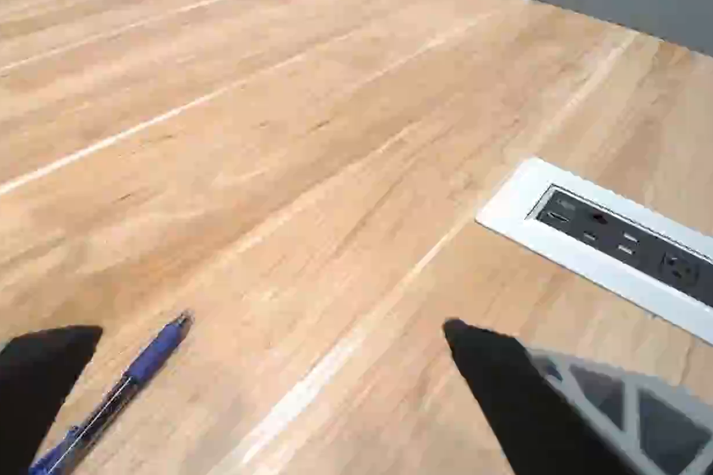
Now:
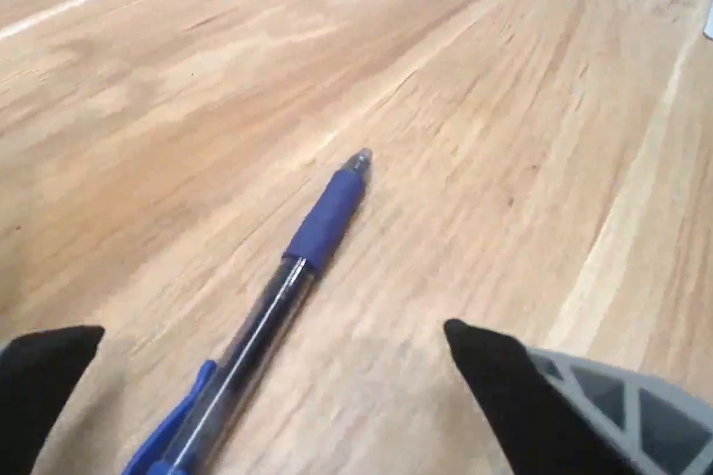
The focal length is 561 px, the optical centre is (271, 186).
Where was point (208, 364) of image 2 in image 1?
[73, 428]
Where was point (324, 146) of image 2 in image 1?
[174, 301]
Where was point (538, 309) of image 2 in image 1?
[255, 412]
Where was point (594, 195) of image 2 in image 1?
[319, 346]
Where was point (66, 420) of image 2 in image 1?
hidden
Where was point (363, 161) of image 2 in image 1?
[184, 318]
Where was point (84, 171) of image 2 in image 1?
[31, 308]
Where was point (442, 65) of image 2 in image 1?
[267, 244]
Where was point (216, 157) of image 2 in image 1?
[108, 304]
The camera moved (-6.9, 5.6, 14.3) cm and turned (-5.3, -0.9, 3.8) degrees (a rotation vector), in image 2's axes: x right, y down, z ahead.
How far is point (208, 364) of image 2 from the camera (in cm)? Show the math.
Match in image 1: (73, 428)
Lens distortion: too large to triangulate
Depth by eye ≈ 13.0 cm
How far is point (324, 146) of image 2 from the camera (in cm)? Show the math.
Match in image 1: (174, 301)
Lens distortion: small
Without the rotation = (174, 301) rotated by (5.3, 0.9, -3.8) degrees = (190, 253)
Shift in x = 190 − 324 = -134 px
Pixels from centre = 190 − 271 = -81 px
Depth = (focal length × move right − pixels from centre × move ahead) / shift = (561 × (-6.9) − (-81) × 14.3) / (-134) = (-3870.9 − (-1158.3)) / (-134) = -2712.6 / (-134) = 20.2 cm
